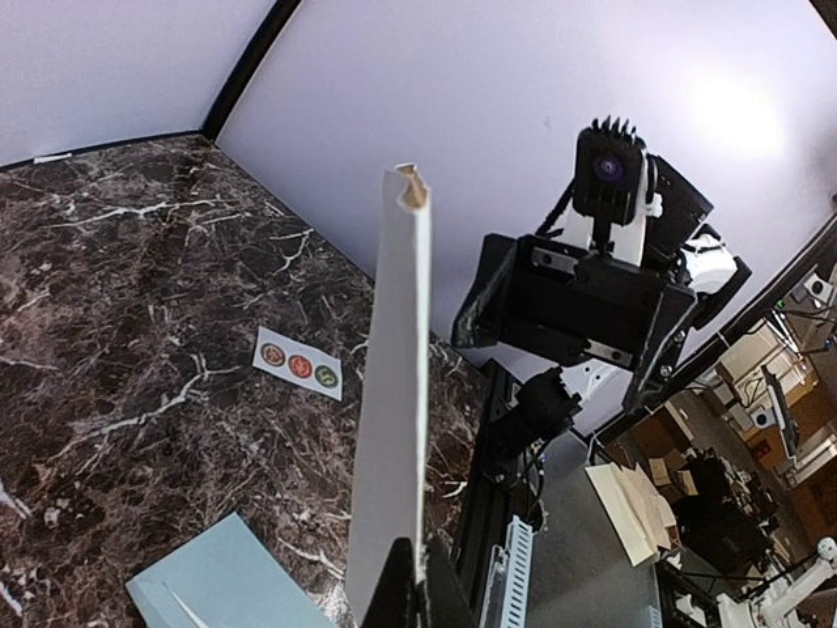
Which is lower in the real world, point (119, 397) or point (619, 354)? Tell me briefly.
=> Point (119, 397) is lower.
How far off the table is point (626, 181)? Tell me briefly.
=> It's 37 cm up.
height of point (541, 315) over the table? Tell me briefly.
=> Its height is 28 cm.
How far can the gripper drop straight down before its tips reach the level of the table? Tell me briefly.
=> The drop is 28 cm.
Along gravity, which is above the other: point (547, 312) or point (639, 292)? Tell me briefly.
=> Point (639, 292) is higher.
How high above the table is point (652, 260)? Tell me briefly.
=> Its height is 35 cm.
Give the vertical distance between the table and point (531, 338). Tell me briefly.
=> It's 26 cm up.
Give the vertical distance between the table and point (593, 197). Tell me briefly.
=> It's 35 cm up.
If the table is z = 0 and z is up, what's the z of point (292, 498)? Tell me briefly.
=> It's 0 cm up.
